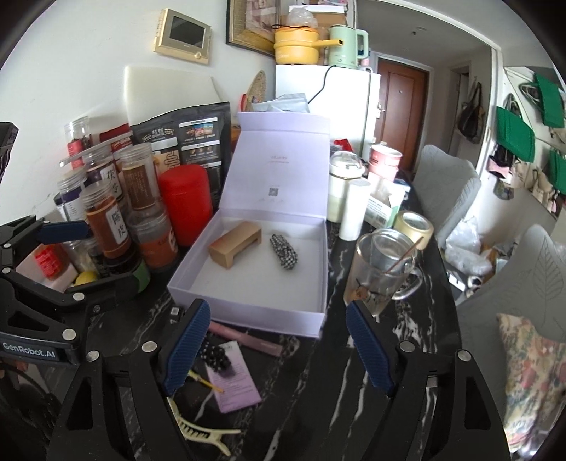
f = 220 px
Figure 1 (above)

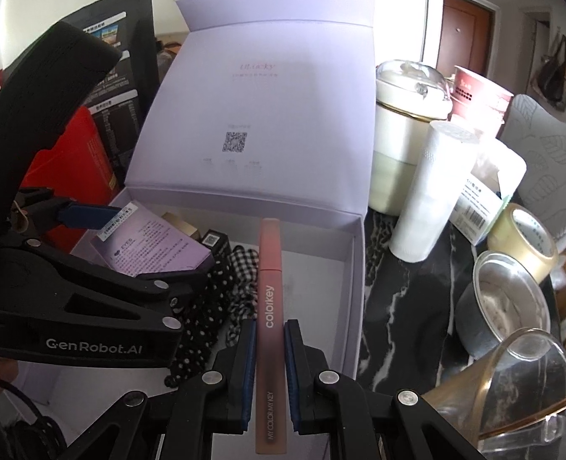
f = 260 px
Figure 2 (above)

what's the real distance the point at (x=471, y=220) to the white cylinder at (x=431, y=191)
4.8 in
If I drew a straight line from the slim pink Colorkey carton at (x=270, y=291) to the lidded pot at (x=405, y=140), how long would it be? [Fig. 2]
7.0 in
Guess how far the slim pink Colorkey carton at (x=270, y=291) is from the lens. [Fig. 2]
5.0 in
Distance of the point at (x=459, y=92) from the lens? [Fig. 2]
9.2 in
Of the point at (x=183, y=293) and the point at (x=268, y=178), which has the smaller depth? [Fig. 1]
the point at (x=183, y=293)
